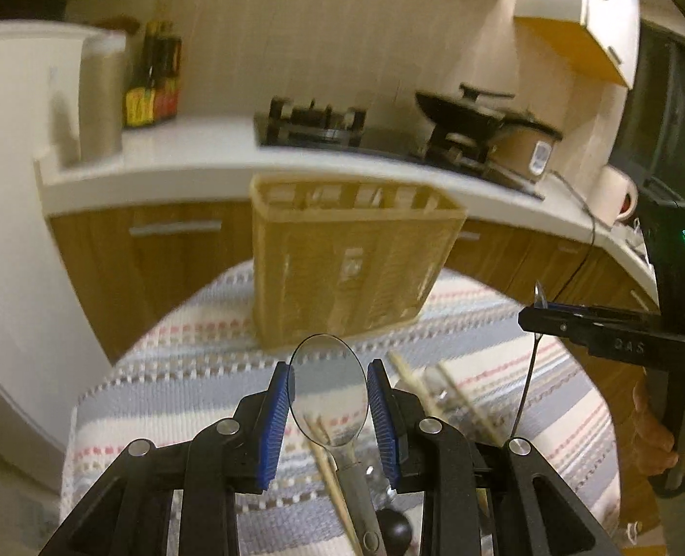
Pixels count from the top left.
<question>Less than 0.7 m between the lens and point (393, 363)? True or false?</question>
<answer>true</answer>
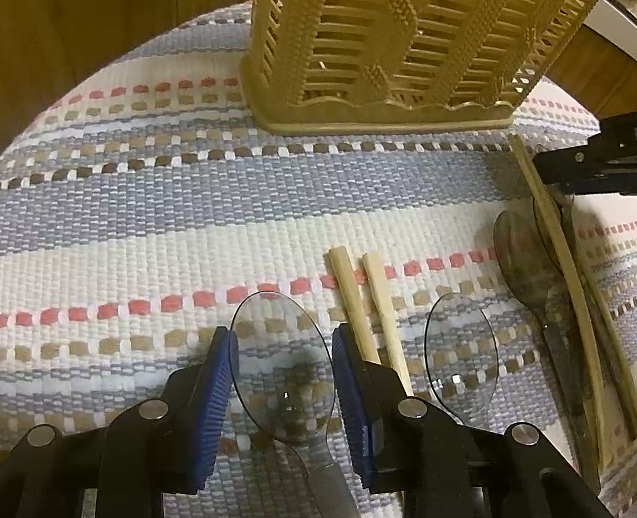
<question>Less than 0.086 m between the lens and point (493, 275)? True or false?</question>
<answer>false</answer>
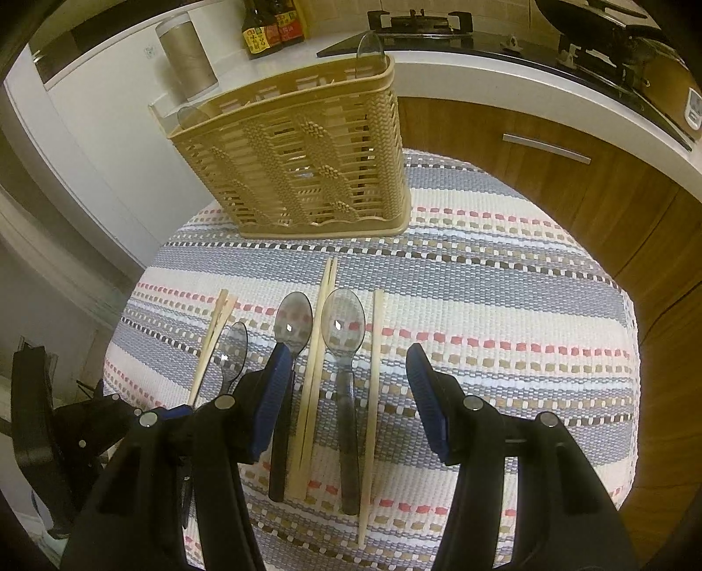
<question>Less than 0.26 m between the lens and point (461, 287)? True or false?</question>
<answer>true</answer>
